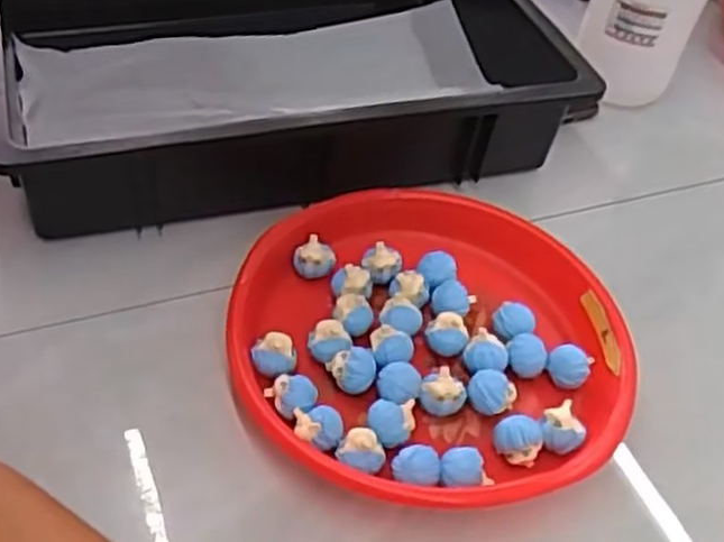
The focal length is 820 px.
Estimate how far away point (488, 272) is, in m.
0.525
